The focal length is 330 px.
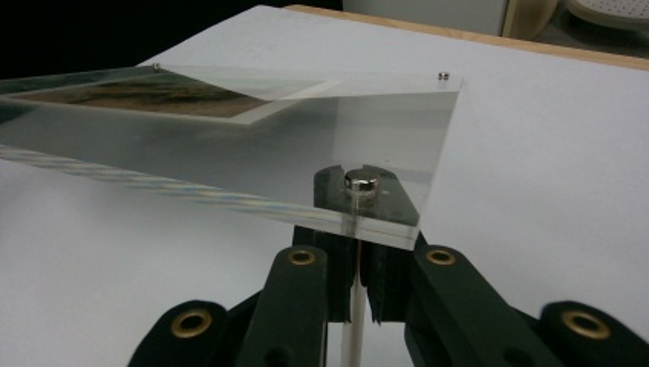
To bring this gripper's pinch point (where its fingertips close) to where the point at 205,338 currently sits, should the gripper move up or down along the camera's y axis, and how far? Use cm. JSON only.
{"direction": "down", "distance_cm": 1.8}

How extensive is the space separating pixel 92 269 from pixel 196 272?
68 millimetres

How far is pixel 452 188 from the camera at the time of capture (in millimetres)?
191

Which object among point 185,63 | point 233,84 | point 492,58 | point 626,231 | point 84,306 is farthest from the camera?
point 185,63

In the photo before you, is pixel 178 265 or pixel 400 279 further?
pixel 178 265

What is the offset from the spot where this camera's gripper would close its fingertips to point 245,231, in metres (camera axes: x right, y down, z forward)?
(-0.055, 0.022, 0.082)

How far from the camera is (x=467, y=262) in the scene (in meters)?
0.070

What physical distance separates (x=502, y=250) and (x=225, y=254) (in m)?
0.143

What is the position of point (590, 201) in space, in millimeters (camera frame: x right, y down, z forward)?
(137, 9, 170)

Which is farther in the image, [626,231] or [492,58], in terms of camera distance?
[492,58]

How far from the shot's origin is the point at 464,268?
6.8 cm

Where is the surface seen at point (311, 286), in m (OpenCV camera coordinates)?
(-0.002, 0.019, 0.062)

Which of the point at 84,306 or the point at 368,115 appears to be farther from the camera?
the point at 368,115

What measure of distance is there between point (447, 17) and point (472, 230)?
1260 millimetres

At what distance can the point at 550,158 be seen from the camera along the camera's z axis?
19.4cm

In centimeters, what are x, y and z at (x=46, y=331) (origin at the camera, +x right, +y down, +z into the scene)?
(-14.2, 7.6, 17.0)

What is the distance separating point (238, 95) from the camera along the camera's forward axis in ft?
0.983

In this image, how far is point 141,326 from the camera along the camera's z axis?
16.3 cm

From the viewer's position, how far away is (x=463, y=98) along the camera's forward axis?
0.815 feet

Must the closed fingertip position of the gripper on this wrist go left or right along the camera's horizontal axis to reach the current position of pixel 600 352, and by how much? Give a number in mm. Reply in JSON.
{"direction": "right", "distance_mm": 33}

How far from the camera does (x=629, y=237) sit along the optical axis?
153 mm

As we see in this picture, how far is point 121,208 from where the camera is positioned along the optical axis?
0.227 metres

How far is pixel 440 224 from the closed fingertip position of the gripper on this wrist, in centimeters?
8.3

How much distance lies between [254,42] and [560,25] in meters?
1.599

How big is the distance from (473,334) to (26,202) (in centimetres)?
31.8

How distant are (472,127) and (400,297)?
180 millimetres

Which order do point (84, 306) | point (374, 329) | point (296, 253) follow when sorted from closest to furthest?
1. point (296, 253)
2. point (374, 329)
3. point (84, 306)
